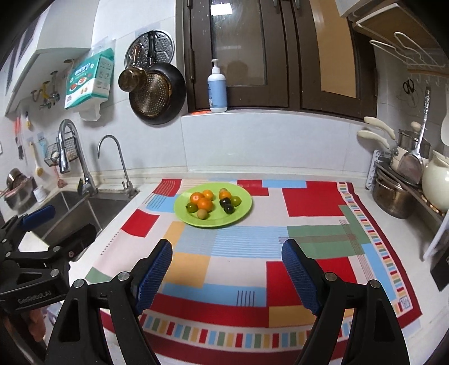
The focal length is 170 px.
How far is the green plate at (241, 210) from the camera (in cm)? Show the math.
Real size ≈ 21.9 cm
Edges: (174, 205), (252, 205)
Apparent size = 252 - 174 = 78 px
Distance from the camera = focal length × real size / apparent size = 170 × 21.9 / 78 = 47.7 cm
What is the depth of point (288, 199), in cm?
50.5
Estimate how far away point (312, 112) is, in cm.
51.3
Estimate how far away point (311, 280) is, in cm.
7.1
